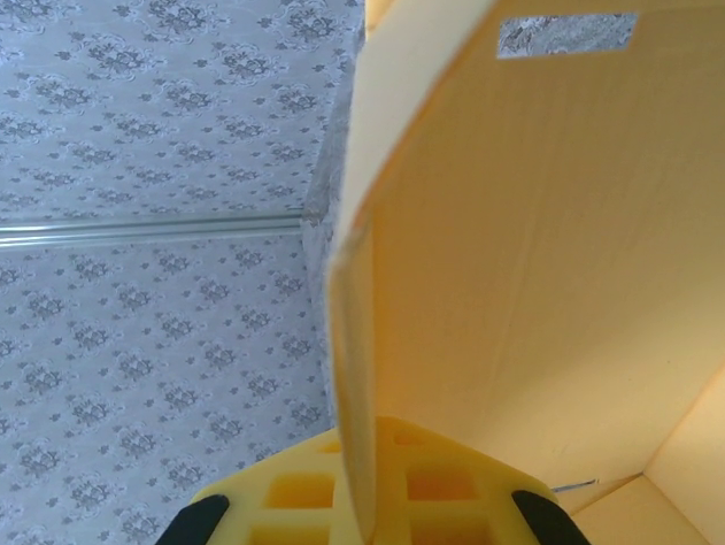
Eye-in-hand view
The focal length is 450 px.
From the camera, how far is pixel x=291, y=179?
I'd estimate 0.744 metres.
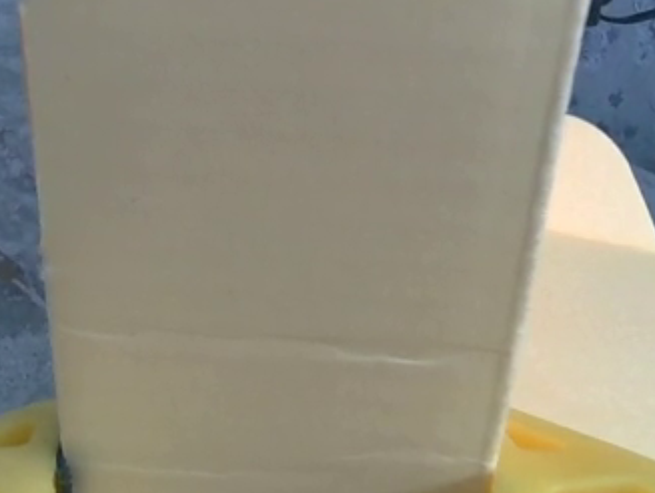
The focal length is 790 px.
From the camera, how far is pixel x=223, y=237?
I'd estimate 0.060 metres.
